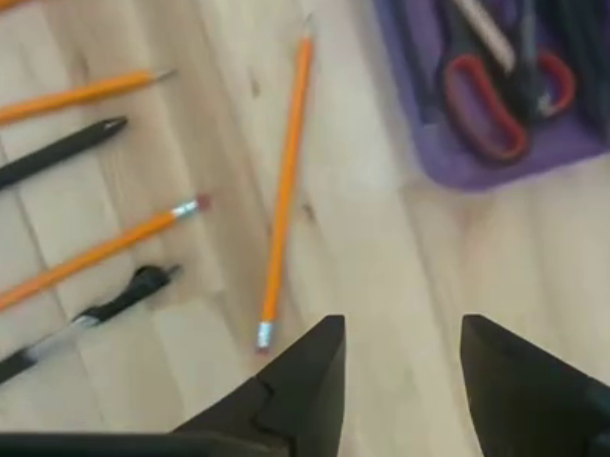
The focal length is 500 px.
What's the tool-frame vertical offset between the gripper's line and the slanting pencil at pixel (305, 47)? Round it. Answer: up by 6 cm
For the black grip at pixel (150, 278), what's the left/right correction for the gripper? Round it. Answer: left by 12 cm
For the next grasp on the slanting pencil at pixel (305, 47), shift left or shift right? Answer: left
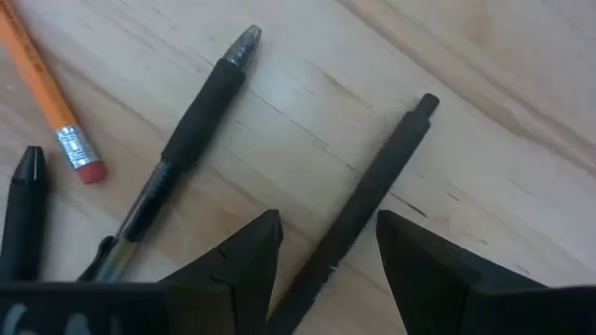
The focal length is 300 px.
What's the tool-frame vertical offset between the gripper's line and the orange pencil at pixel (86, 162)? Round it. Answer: up by 2 cm
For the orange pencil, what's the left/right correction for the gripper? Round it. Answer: left by 8 cm
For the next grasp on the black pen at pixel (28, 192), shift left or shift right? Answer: left
